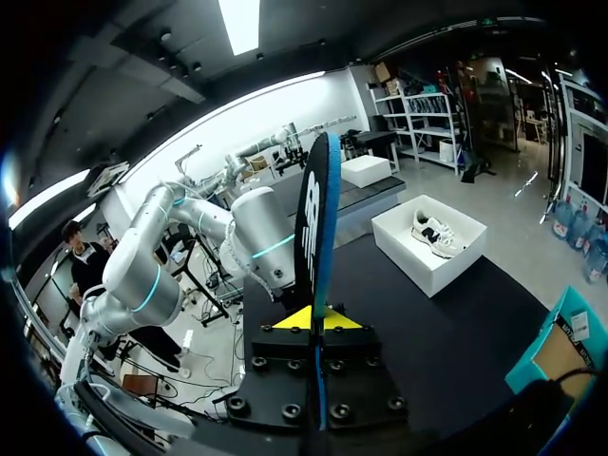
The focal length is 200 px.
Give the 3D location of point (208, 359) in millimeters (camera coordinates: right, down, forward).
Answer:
(-1060, 1217, 1430)

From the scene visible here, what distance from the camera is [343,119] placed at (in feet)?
11.808

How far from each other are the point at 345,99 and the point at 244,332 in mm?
5123

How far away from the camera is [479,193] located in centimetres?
211.5

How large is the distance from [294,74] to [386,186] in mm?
4071

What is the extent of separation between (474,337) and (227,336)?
1.968 meters

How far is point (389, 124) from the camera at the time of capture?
4.130 m

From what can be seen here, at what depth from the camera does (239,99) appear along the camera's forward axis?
133.43 inches

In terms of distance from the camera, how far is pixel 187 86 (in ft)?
7.177

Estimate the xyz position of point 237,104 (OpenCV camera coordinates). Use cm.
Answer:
(-182.4, -295.3, 357.1)

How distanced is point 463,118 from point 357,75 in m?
2.886

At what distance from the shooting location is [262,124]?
12.920 feet

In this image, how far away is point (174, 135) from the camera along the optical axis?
10.679 ft

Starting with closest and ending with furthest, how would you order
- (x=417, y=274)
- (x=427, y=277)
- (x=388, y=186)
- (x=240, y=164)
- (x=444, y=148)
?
(x=427, y=277) → (x=417, y=274) → (x=240, y=164) → (x=388, y=186) → (x=444, y=148)

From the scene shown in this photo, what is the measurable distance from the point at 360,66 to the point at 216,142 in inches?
157.55

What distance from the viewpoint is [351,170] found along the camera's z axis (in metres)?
1.491

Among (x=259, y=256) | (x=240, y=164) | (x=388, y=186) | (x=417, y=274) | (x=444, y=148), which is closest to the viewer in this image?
(x=259, y=256)

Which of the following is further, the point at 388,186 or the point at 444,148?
the point at 444,148

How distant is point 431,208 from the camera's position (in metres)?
0.778

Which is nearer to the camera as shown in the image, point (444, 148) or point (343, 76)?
point (444, 148)

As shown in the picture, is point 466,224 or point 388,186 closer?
point 466,224

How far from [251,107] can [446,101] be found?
3941mm

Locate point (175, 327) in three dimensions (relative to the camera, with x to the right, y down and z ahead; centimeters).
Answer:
(-188.7, 123.5, 191.8)
